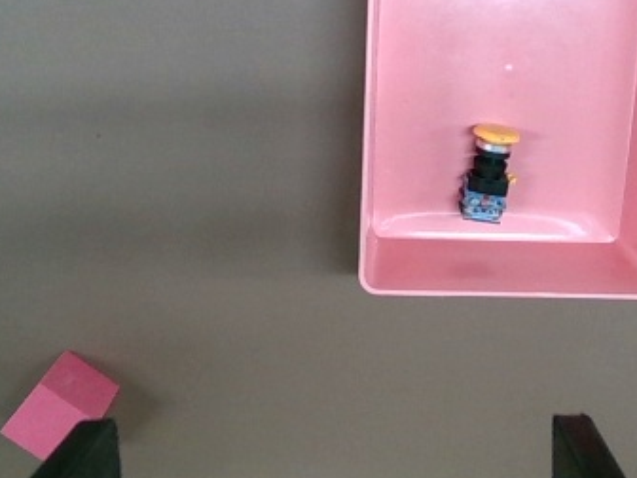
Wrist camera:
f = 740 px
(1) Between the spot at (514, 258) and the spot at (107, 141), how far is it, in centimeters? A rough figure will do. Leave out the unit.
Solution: 36
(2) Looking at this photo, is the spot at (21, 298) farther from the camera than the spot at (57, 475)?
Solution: yes
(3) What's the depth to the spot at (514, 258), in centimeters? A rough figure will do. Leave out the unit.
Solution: 61
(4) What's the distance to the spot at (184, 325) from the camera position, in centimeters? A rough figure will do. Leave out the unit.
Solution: 69
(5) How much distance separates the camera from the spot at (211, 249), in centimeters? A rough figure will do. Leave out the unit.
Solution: 66
